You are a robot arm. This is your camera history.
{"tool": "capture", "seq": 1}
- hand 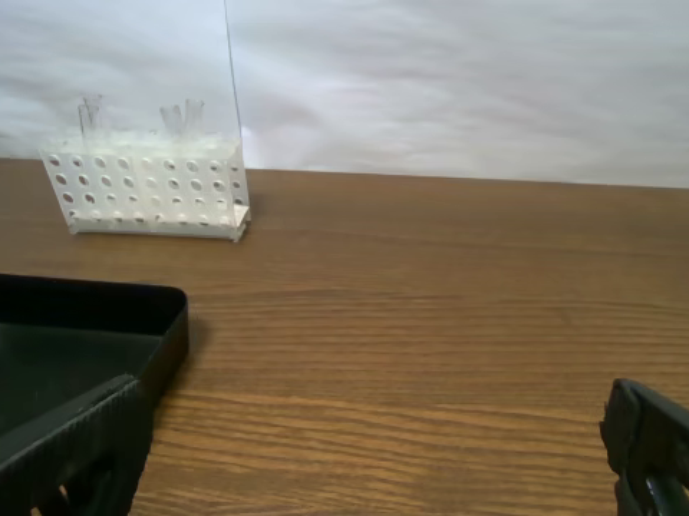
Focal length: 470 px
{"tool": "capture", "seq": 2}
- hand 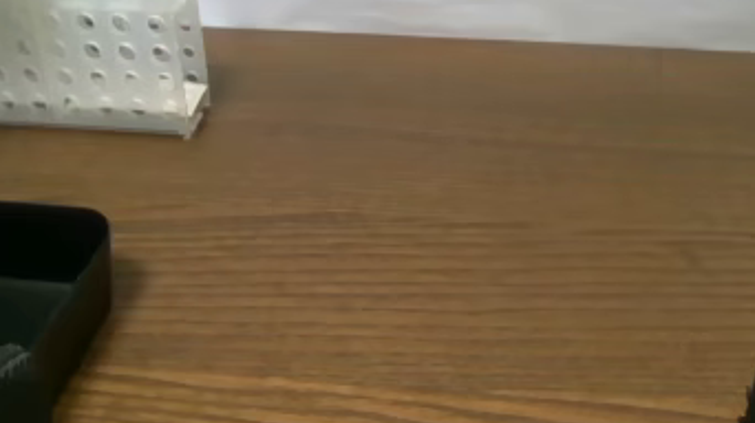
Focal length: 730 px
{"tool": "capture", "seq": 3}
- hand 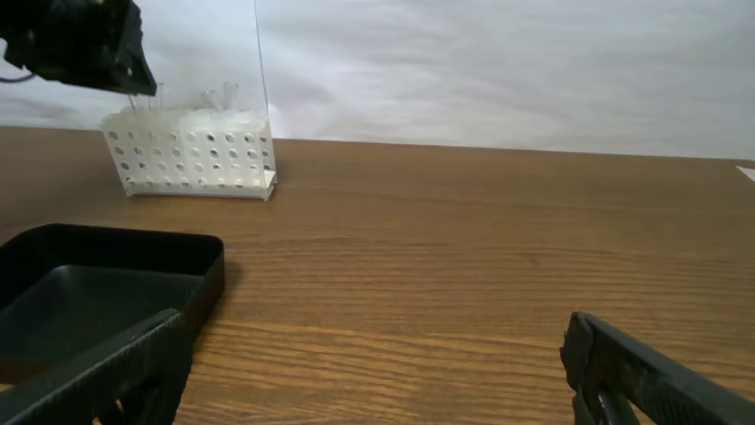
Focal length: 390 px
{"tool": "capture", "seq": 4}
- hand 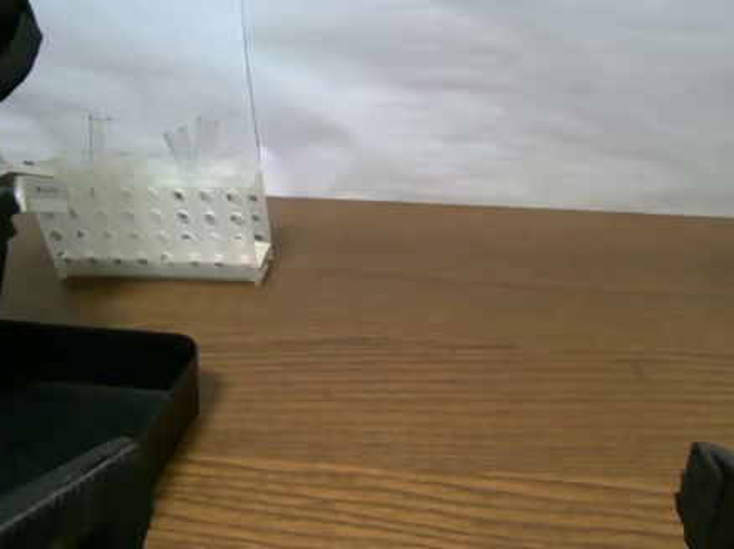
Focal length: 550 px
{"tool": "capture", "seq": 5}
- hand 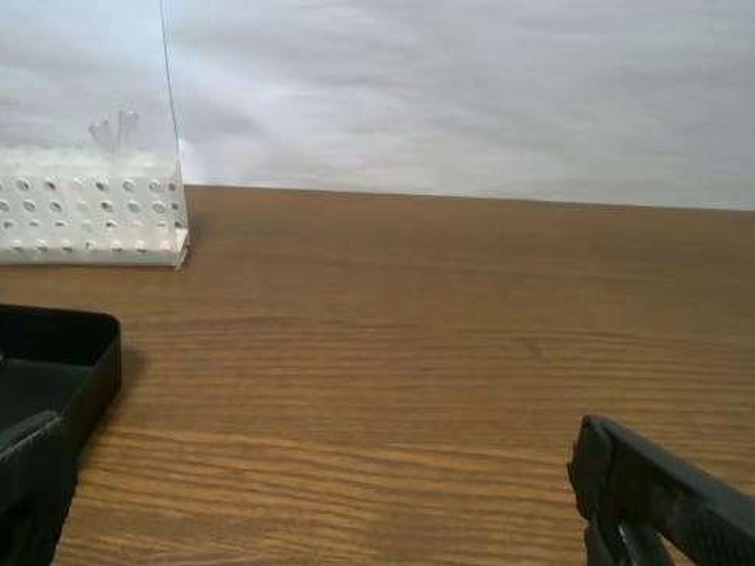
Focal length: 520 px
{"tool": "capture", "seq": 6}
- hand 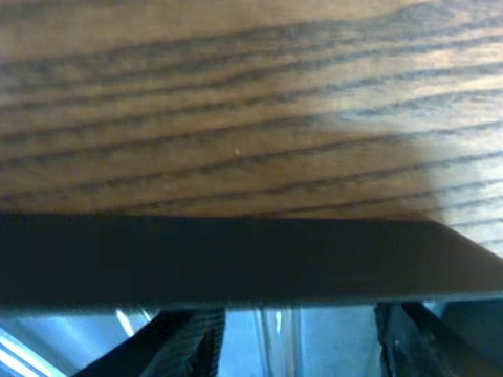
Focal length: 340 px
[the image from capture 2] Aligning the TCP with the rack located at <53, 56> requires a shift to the left.
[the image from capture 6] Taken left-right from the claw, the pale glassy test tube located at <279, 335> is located 0.8 cm to the left.
